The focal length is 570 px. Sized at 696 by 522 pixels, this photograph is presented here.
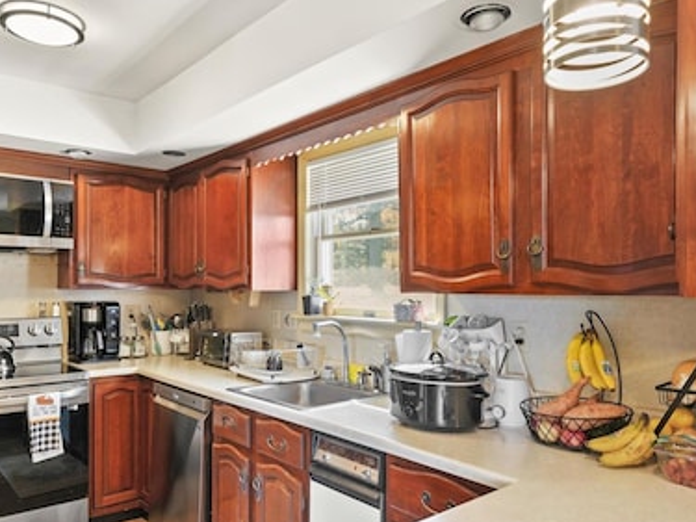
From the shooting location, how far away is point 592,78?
42.4 inches

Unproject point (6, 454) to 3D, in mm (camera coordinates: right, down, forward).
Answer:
(-1729, 979, 2813)

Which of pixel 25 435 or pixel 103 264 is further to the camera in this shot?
pixel 103 264

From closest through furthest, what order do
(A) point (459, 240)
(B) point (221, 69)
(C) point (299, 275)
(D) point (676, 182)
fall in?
(D) point (676, 182)
(A) point (459, 240)
(B) point (221, 69)
(C) point (299, 275)

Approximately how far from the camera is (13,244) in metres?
3.25

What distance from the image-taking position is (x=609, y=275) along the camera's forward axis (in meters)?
1.62

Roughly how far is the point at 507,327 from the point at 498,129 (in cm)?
75

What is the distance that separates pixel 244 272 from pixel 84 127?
4.12 feet

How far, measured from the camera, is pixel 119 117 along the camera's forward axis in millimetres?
3452

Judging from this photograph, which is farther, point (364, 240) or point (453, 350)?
point (364, 240)

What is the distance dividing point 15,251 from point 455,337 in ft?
9.22

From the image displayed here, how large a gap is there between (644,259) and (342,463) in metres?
1.15

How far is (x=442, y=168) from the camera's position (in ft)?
6.79

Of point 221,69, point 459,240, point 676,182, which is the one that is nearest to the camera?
point 676,182

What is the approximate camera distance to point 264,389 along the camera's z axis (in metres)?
2.70

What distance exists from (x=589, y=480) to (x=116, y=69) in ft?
9.44

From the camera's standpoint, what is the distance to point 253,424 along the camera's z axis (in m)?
2.38

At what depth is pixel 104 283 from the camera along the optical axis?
3595mm

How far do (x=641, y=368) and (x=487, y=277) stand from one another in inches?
21.9

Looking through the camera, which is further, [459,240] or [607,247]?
[459,240]

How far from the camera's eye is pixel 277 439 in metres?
2.24

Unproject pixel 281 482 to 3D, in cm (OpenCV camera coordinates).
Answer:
(-27, 88, 221)

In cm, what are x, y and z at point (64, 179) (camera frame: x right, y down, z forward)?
(-176, -50, 354)
